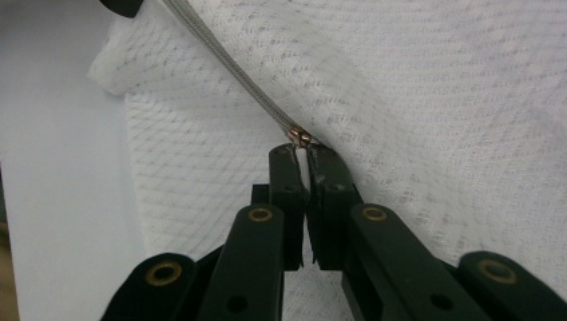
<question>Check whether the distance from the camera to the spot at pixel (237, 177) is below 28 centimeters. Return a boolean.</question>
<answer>true</answer>
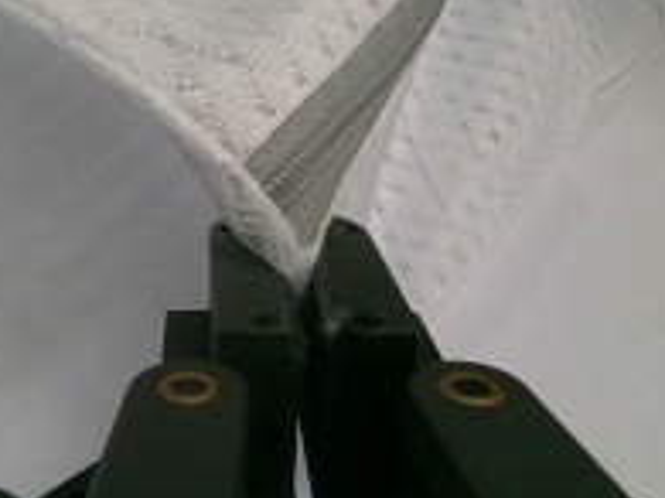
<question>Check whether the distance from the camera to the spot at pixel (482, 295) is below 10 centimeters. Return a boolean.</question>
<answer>false</answer>
